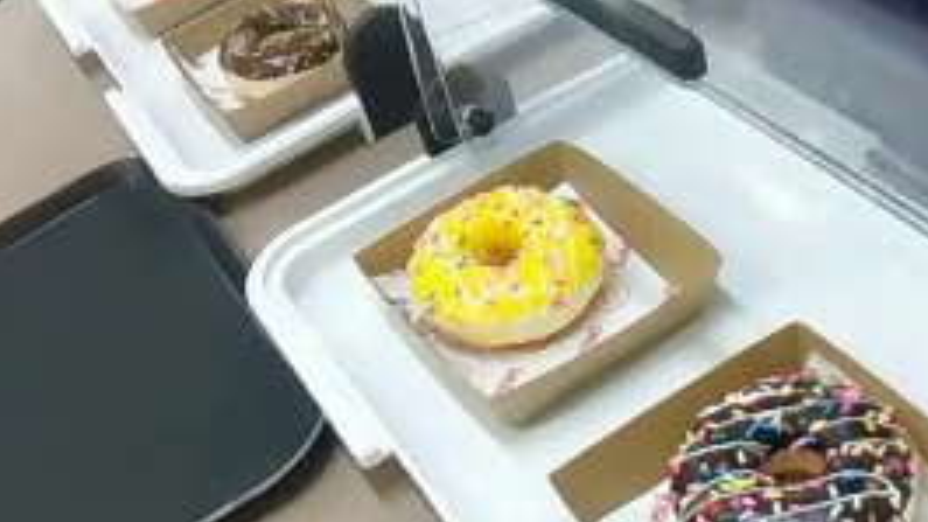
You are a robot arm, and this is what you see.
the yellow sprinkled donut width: 3.8 inches
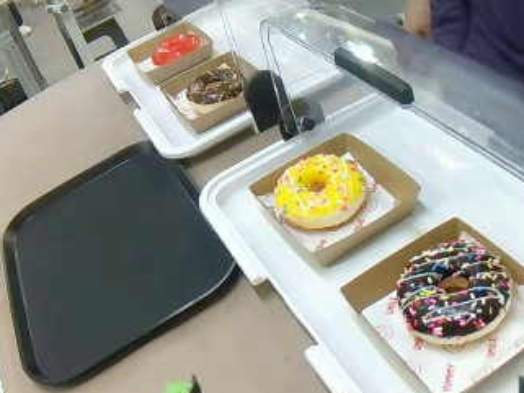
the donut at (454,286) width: 3.5 inches
